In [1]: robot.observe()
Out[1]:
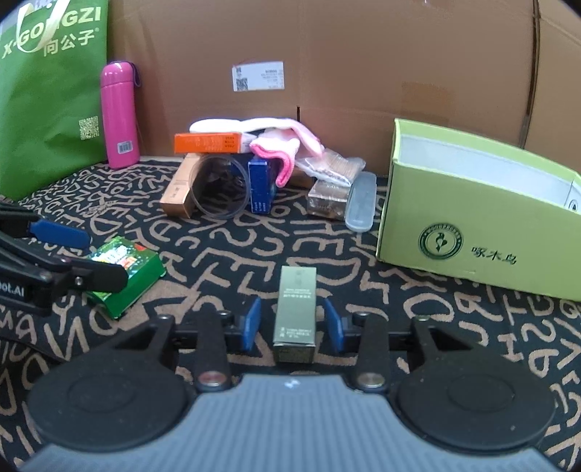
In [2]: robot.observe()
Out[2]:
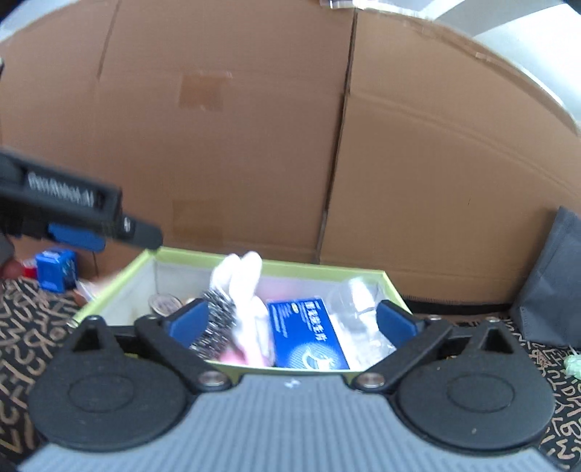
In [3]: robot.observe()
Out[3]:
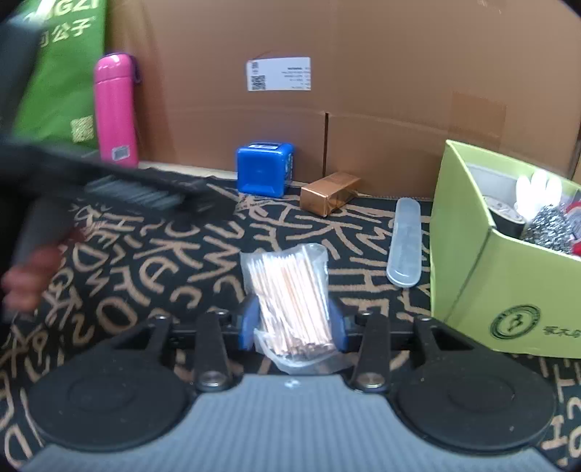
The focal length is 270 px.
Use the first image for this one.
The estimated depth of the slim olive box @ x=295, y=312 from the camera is 13.0 centimeters.
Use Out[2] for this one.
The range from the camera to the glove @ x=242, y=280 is 27.5 centimeters.
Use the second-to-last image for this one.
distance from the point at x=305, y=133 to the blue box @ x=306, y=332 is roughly 23.1 centimeters
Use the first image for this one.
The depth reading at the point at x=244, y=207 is 28.8 centimeters.
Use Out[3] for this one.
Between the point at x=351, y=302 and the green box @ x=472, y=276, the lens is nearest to the green box @ x=472, y=276.
